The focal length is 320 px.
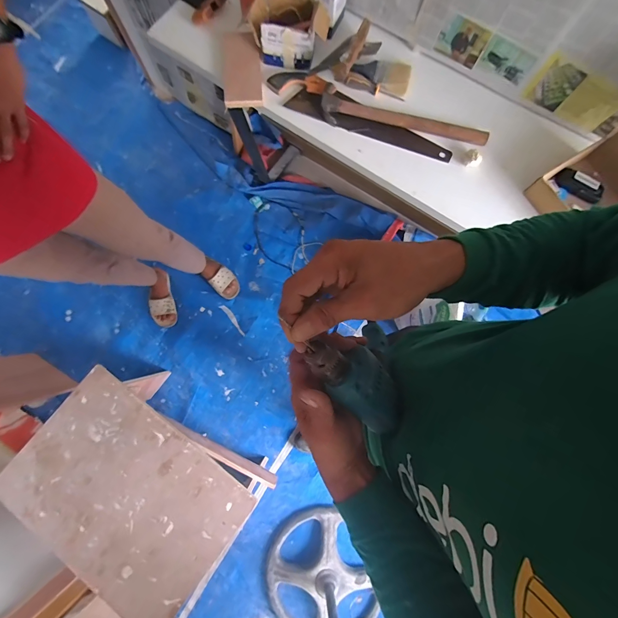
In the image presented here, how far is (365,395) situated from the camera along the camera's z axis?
344mm

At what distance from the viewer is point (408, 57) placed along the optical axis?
915 mm

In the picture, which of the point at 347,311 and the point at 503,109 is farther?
the point at 503,109

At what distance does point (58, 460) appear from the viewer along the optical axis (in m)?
0.90

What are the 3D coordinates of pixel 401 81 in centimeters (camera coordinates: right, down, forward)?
(24.3, -59.3, 84.3)

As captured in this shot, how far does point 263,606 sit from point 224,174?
192.6 centimetres

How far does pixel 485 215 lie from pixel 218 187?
1292 millimetres

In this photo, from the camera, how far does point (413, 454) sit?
353mm

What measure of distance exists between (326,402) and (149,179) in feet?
5.75

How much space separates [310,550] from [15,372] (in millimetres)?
1400

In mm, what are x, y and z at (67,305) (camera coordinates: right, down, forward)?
(-1163, -17, 1551)

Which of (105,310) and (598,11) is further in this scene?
(105,310)

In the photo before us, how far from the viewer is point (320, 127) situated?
82.1cm

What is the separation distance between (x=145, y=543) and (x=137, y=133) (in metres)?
1.81

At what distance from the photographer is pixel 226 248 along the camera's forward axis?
5.260ft

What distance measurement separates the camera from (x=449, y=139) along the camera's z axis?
82.3cm

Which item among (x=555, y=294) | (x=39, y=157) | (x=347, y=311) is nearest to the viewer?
(x=347, y=311)

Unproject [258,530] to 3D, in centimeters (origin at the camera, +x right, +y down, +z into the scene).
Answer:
(-20.9, 92.6, 135.1)

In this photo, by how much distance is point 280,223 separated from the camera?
1.57 metres

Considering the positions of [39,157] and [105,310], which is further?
[105,310]

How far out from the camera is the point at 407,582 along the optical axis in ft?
1.05

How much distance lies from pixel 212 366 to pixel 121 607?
82.2 cm

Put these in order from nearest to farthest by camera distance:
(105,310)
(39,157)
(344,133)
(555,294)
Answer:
(555,294) < (39,157) < (344,133) < (105,310)
